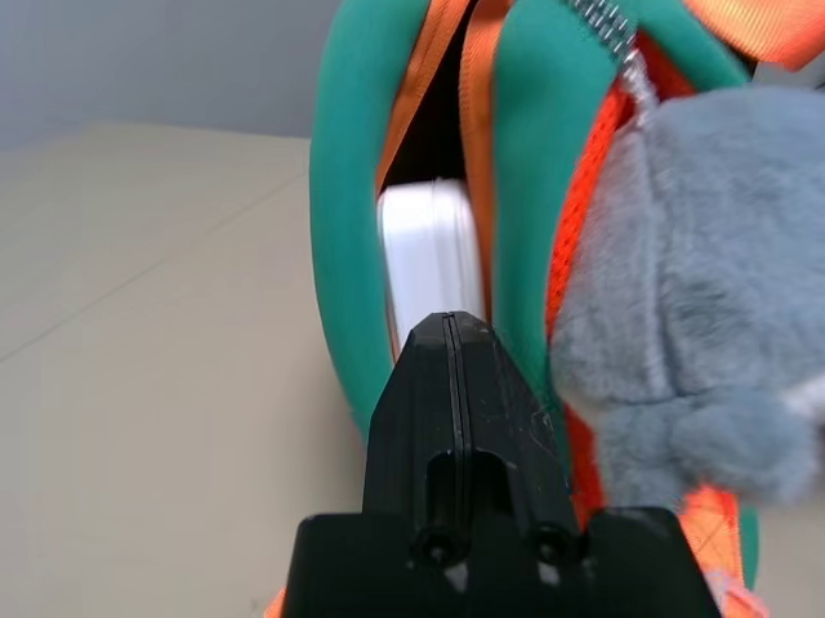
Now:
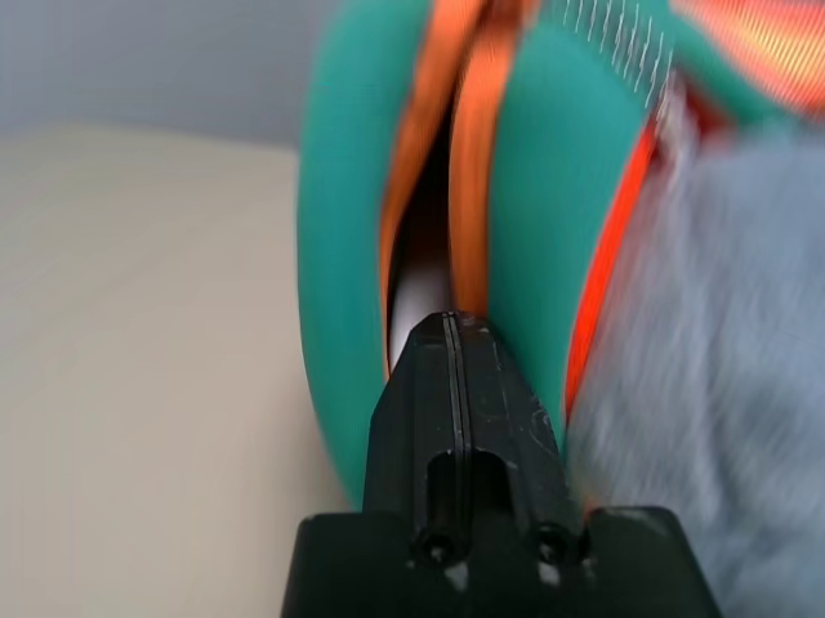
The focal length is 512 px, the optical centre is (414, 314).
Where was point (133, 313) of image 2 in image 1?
[161, 301]
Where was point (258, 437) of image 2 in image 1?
[277, 413]
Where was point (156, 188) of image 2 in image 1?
[181, 185]
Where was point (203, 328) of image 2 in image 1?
[225, 315]
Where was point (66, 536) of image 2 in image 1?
[104, 497]
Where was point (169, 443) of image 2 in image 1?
[195, 418]
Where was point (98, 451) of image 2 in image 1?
[131, 424]
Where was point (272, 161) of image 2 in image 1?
[292, 159]
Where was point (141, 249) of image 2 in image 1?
[167, 241]
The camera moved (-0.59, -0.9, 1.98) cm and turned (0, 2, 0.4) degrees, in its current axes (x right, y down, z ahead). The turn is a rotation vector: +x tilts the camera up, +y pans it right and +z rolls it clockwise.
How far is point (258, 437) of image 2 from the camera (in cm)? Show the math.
Same point in image 1: (277, 413)
Lens distortion: small
Without the rotation = (277, 413) rotated by (0, -2, -0.4) degrees = (258, 415)
Disparity in y = 415 - 437 = -22 px
Pixels from centre = 415 - 314 = 101 px
Depth = (focal length · move down - pixels from centre · move ahead) / disparity = (512 · (-0.9) - 101 · 1.98) / (-22) = (-460.8 - 199.98) / (-22) = -660.78 / (-22) = 30.0 cm
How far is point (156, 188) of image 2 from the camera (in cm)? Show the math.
Same point in image 1: (181, 185)
Lens distortion: small
Without the rotation = (181, 185) rotated by (0, -2, -0.4) degrees = (158, 185)
Disparity in y = 185 - 188 = -3 px, too small to triangulate
Estimated depth ≈ 63.4 cm
